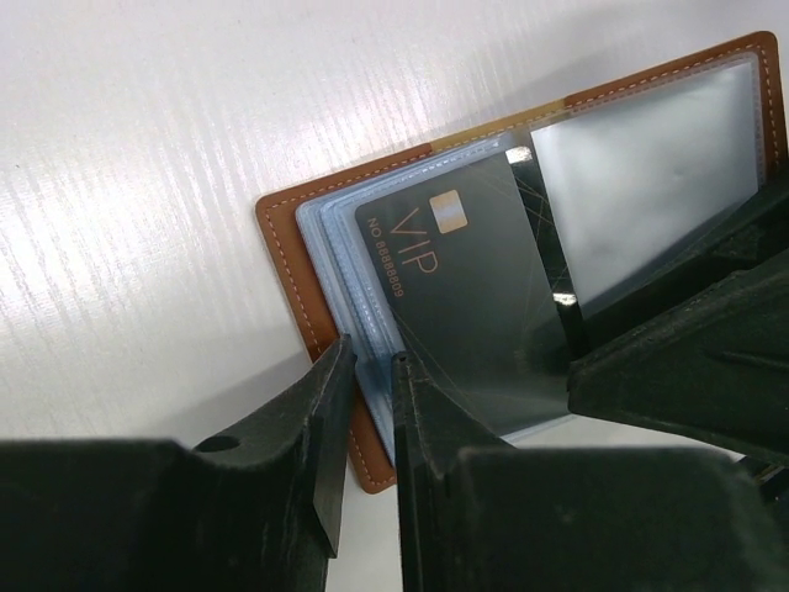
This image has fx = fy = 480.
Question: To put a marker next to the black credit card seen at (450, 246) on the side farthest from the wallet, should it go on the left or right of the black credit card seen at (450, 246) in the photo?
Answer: Left.

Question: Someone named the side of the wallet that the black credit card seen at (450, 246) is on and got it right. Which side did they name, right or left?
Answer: Left.

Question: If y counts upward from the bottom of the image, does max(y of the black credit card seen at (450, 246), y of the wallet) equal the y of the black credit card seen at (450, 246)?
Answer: No.

